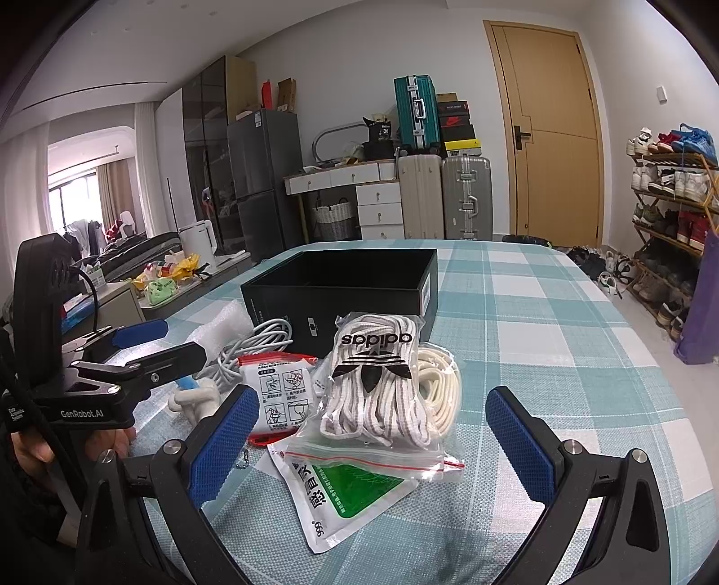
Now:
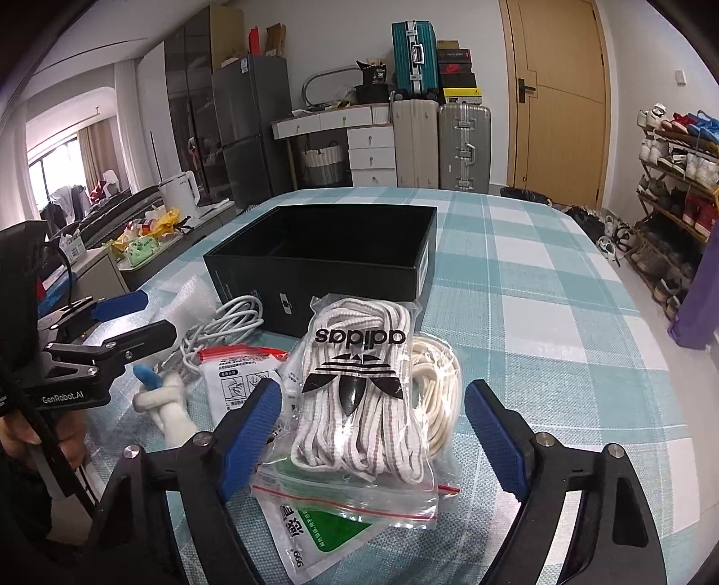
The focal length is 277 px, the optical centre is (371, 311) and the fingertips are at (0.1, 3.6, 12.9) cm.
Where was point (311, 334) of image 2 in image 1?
[337, 340]
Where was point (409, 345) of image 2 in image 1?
[415, 346]
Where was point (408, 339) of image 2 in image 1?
[414, 341]
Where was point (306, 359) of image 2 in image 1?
[333, 358]
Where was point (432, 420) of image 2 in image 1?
[437, 408]
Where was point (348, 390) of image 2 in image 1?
[368, 375]
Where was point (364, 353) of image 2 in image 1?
[380, 350]
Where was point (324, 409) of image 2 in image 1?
[349, 389]
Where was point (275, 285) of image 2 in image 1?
[304, 310]
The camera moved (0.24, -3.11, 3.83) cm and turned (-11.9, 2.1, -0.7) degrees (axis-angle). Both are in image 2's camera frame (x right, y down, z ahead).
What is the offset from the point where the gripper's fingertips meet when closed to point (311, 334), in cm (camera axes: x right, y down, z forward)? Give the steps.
Same point in image 1: (337, 340)
Lens distortion: small
Without the rotation = (337, 340) rotated by (11.9, -2.1, 0.7) degrees = (327, 282)
Shift in y = 282 - 334 = -52 px
Pixels from centre = 282 - 311 = -29 px
Depth = (focal length * move down - pixels from centre * move ahead) / shift = (277 * (-3.11) - (-29) * 3.83) / (-52) = (-861.47 - (-111.07)) / (-52) = -750.4 / (-52) = 14.4 cm
Right of the camera = (x - centre x) * depth / focal length = (311 - 371) * 14.4 / 277 = -3.1 cm
Down from the camera = (y - centre y) * depth / focal length = (334 - 311) * 14.4 / 277 = 1.2 cm
From the fingertips = (right, down, depth) - fingertips = (-3.1, 1.2, 14.4) - (0.1, 3.6, 12.9) = (-3.2, -2.4, 1.5) cm
Between the fingers? no
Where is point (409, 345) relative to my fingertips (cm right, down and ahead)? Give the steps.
Same point in image 1: (415, 346)
Lens distortion: small
Without the rotation = (415, 346) rotated by (11.9, -2.1, 0.7) degrees = (404, 289)
Shift in y = 289 - 345 = -56 px
Pixels from centre = 289 - 311 = -22 px
Depth = (focal length * move down - pixels from centre * move ahead) / shift = (277 * (-3.11) - (-22) * 3.83) / (-56) = (-861.47 - (-84.26)) / (-56) = -777.21 / (-56) = 13.9 cm
Right of the camera = (x - centre x) * depth / focal length = (409 - 371) * 13.9 / 277 = 1.9 cm
Down from the camera = (y - centre y) * depth / focal length = (345 - 311) * 13.9 / 277 = 1.7 cm
From the fingertips = (right, down, depth) - fingertips = (1.9, 1.7, 13.9) - (0.1, 3.6, 12.9) = (1.8, -1.9, 1.0) cm
Between the fingers? maybe
